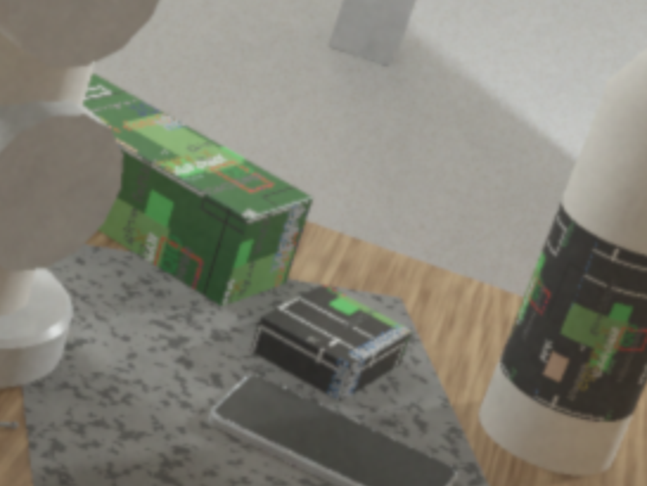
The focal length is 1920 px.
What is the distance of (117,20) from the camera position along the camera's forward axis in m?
0.994

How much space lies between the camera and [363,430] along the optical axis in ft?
3.853

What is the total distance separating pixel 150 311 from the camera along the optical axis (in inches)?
49.04

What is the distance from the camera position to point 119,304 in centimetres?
124.2

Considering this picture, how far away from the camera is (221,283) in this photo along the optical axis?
4.184 ft
